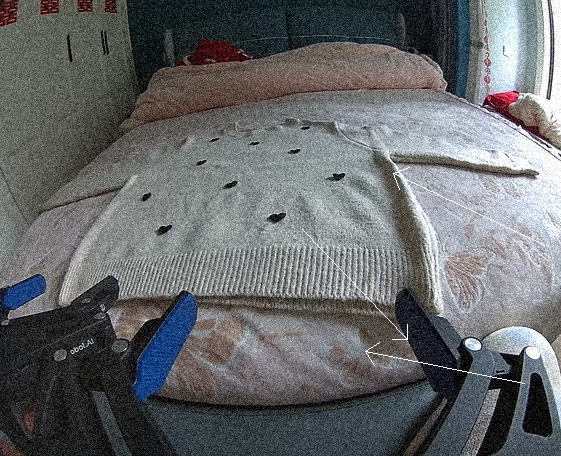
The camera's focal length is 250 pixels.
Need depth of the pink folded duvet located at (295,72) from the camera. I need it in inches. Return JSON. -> {"value_in": 38.5}
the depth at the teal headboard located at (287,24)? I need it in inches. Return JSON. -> {"value_in": 54.6}
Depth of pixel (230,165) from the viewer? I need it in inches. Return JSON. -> {"value_in": 16.8}
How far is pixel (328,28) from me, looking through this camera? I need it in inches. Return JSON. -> {"value_in": 55.2}
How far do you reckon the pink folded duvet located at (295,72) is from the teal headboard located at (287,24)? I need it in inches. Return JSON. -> {"value_in": 35.6}
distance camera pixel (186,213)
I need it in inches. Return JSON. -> {"value_in": 12.6}
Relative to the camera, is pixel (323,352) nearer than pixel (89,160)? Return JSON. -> {"value": true}
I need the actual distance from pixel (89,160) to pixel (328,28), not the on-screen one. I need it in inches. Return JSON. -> {"value_in": 77.2}
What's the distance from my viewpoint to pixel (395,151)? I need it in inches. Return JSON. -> {"value_in": 16.6}
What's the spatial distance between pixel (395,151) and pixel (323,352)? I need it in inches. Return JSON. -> {"value_in": 15.7}
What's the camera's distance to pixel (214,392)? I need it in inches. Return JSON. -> {"value_in": 6.2}
